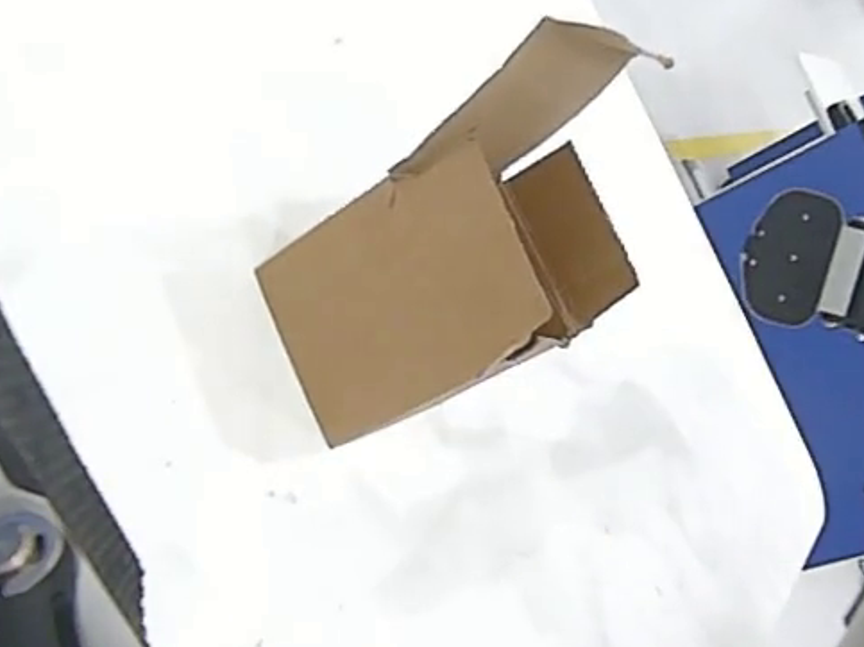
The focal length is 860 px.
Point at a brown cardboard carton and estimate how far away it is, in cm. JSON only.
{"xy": [458, 263], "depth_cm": 30.9}
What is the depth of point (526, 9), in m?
0.696
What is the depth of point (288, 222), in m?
0.377
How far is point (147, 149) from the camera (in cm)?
33.1
